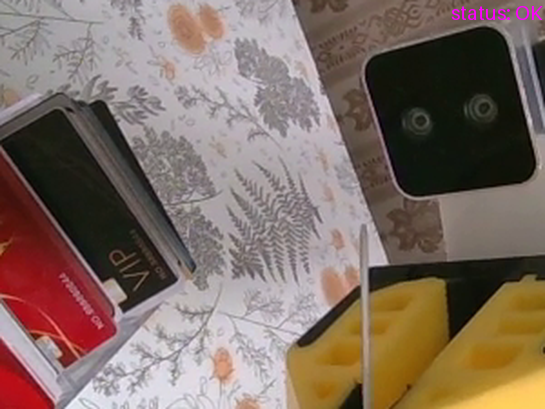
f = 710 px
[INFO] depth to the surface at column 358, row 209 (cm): 69.2
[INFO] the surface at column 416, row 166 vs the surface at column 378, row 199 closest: surface at column 416, row 166
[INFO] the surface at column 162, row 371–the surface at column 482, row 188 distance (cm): 26.4
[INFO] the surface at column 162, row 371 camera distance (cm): 39.5
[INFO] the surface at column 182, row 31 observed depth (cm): 53.7
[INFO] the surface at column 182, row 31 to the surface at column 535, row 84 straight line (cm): 40.3
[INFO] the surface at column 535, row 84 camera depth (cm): 16.7
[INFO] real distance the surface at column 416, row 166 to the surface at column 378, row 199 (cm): 60.4
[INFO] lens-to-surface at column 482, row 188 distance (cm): 17.7
